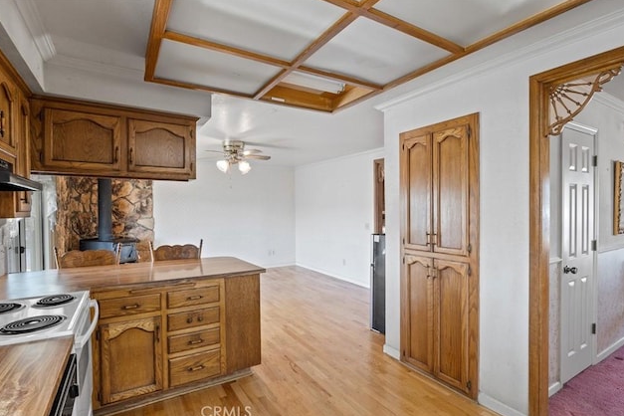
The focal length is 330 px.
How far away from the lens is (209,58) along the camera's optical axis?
1940 millimetres

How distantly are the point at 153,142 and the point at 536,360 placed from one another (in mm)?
3120

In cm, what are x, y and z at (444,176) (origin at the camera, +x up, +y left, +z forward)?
(24, -103, 255)

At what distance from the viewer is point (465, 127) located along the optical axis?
7.88ft

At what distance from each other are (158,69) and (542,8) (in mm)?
2129

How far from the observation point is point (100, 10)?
65.9 inches

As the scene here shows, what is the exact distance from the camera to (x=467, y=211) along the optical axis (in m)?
2.40

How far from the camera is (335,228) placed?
6617mm

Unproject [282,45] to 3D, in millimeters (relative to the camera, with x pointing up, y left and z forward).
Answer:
(895, 164, 1800)

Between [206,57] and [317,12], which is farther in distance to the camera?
[206,57]

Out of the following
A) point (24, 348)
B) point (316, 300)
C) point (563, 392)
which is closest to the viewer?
point (24, 348)

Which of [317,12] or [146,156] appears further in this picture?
[146,156]

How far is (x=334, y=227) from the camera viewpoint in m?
6.65

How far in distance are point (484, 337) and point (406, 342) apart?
745mm

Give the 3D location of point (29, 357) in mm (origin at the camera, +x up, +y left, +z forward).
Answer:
(-543, 1026, 1185)

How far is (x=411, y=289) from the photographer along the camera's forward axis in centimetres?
284

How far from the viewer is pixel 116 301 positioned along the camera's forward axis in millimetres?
2189

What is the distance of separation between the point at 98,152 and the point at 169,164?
50cm

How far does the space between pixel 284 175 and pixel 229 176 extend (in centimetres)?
135

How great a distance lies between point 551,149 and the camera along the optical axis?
2357 mm

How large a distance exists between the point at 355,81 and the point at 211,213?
5.41 m

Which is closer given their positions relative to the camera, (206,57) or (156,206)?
(206,57)

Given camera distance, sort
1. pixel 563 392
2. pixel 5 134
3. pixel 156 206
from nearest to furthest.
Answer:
1. pixel 5 134
2. pixel 563 392
3. pixel 156 206
